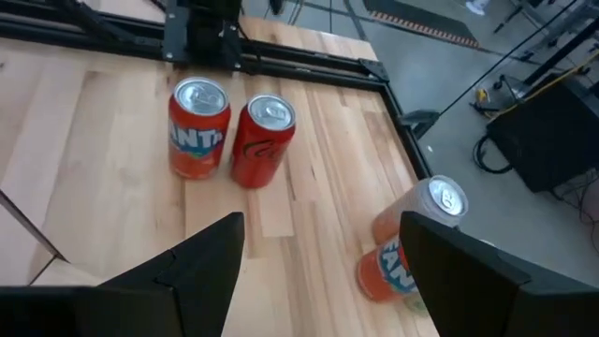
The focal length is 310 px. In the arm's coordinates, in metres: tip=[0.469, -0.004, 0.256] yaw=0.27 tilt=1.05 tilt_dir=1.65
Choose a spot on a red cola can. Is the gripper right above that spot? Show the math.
Red cola can: pixel (267, 117)
Spot straight below the gripper: below the image
Gap right in the image: about -0.002 m
Gap up in the image: about 0.196 m
Image right, in the arm's axes = (cos(yaw), sin(yaw)) = (cos(0.27), sin(0.27)) = (0.964, 0.267)
Image up, in the arm's axes = (-sin(yaw), cos(yaw)) = (-0.267, 0.964)
Move = gap right * image right + gap up * image up = -0.002 * (0.964, 0.267) + 0.196 * (-0.267, 0.964) = (-0.054, 0.188) m
New position = tip + move = (0.469, -0.004) + (-0.054, 0.188) = (0.415, 0.184) m
Distance to move = sqrt((-0.054)^2 + 0.188^2) = 0.196 m
Lined up (within 0.02 m)? 0.196 >= 0.02, so no
